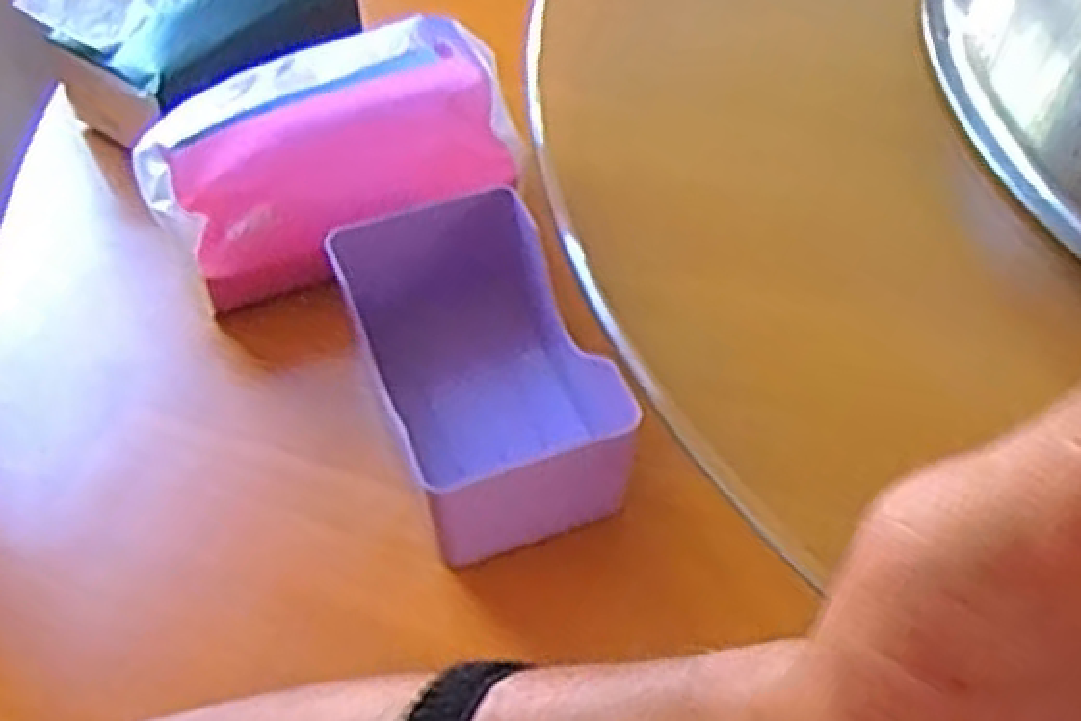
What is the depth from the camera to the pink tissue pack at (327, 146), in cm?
56.4
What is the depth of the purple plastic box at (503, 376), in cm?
50.4
